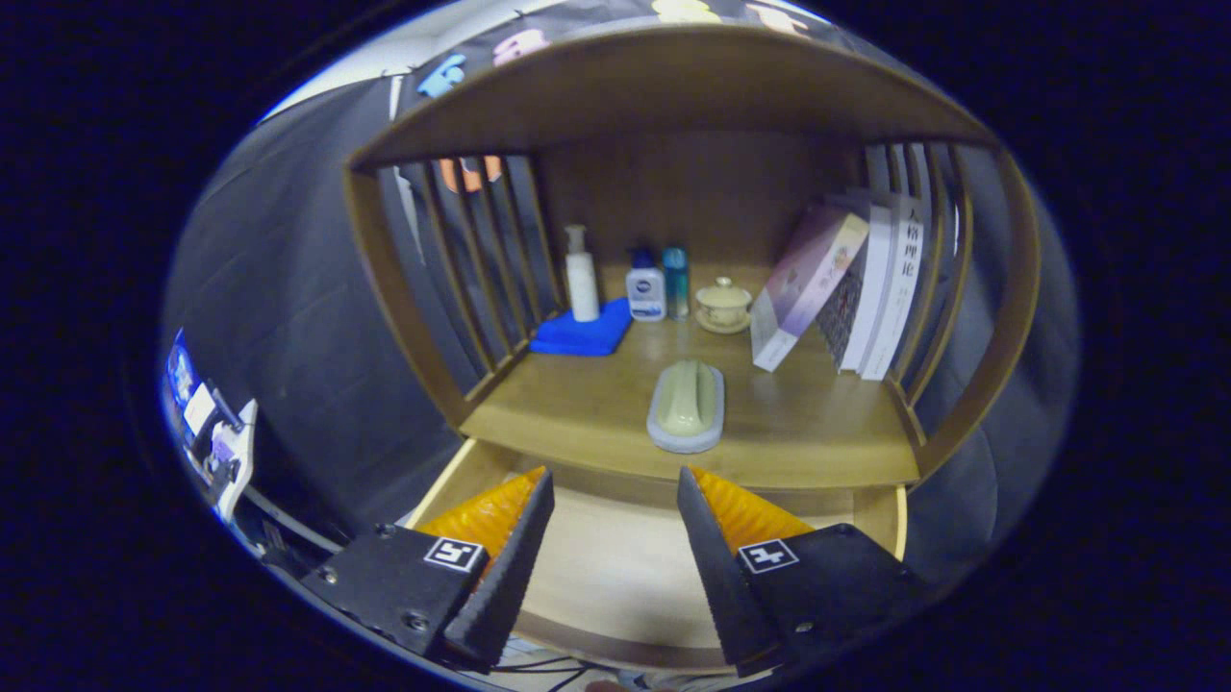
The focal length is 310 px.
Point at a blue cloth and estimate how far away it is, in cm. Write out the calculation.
Pixel: (570, 337)
Endpoints: (529, 347), (630, 322)
Apparent span = sqrt((630 - 529)^2 + (347 - 322)^2) = 104 px
Real span: about 16.7 cm
Distance from the camera = focal length * real span / apparent span = 310 * 16.7 / 104 = 49.8 cm
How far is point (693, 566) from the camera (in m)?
0.257
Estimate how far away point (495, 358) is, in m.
0.429
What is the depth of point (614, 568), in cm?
26.7
